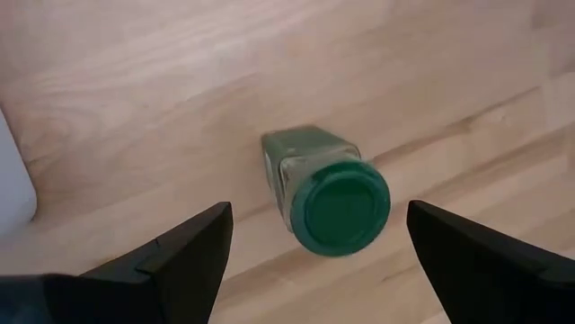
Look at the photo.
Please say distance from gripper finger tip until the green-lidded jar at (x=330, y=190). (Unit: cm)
1.2 centimeters
